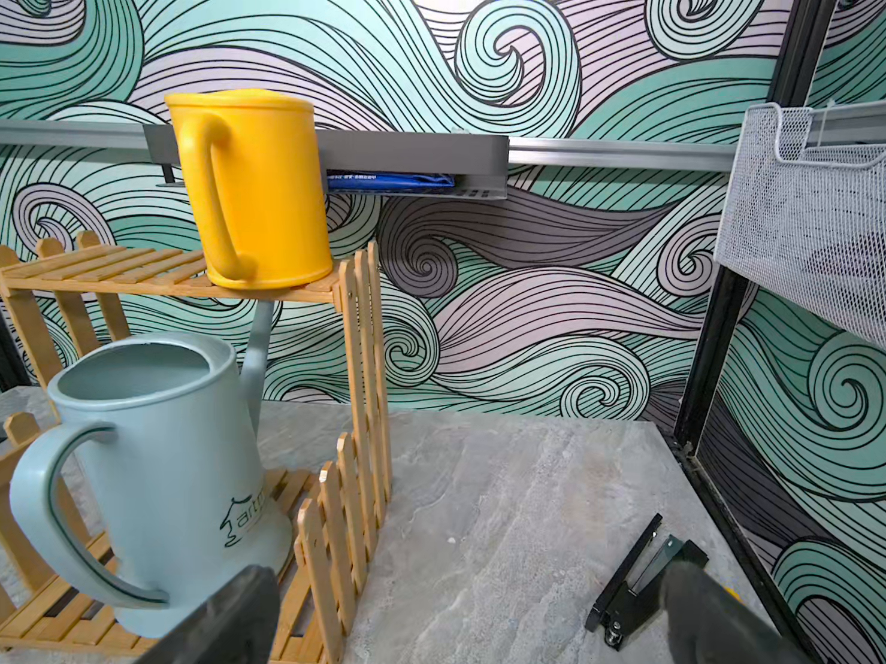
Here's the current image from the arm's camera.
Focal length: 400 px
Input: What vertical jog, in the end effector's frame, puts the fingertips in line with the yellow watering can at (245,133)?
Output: 3.6 inches up.
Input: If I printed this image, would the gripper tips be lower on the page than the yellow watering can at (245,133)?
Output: Yes.
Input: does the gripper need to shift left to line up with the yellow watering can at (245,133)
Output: Yes.
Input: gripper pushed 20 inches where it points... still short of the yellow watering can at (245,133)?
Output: No.
